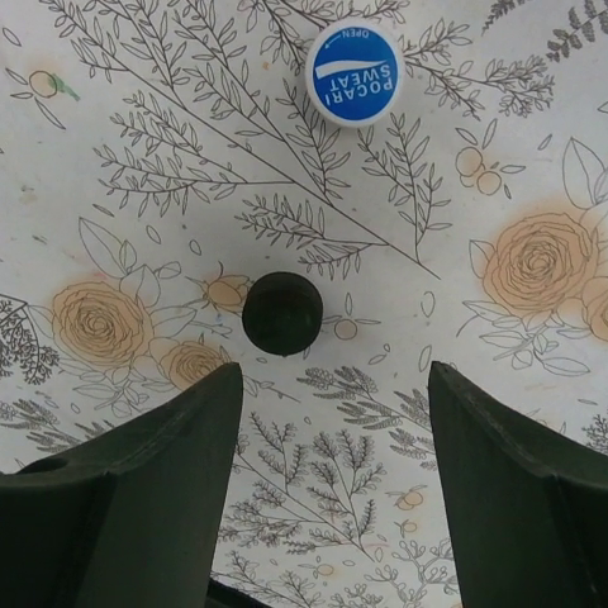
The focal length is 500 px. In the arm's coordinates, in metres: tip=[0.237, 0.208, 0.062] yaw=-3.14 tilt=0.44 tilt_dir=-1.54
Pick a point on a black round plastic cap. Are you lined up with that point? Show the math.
Black round plastic cap: pixel (281, 317)
Spot straight below the gripper: (338, 306)
Gap right in the image ≈ -0.020 m
Gap up in the image ≈ 0.001 m
Image right, in the arm's axes = (cos(yaw), sin(yaw)) = (cos(-3.14), sin(-3.14)) = (-1.000, -0.002)
Image up, in the arm's axes = (-sin(yaw), cos(yaw)) = (0.002, -1.000)
Move = gap right × image right + gap up × image up = -0.020 × (-1.000, -0.002) + 0.001 × (0.002, -1.000) = (0.020, -0.001) m
Target = tip + move = (0.237, 0.208) + (0.020, -0.001) = (0.257, 0.207) m
Distance to move = √(0.020² + (-0.001)²) = 0.02002 m
Lined up (within 0.02 m)? 0.02002 ≥ 0.02, so no
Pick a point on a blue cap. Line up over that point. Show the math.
Blue cap: pixel (355, 63)
Spot straight below the gripper: (338, 306)
Gap right in the image ≈ 0.006 m
Gap up in the image ≈ 0.084 m
Image right, in the arm's axes = (cos(yaw), sin(yaw)) = (cos(-3.14), sin(-3.14)) = (-1.000, -0.002)
Image up, in the arm's axes = (-sin(yaw), cos(yaw)) = (0.002, -1.000)
Move = gap right × image right + gap up × image up = 0.006 × (-1.000, -0.002) + 0.084 × (0.002, -1.000) = (-0.006, -0.084) m
Target = tip + move = (0.237, 0.208) + (-0.006, -0.084) = (0.231, 0.124) m
Distance to move = √((-0.006)² + (-0.084)²) = 0.084 m
Lined up before the move (within 0.02 m)? 0.084 ≥ 0.02, so no
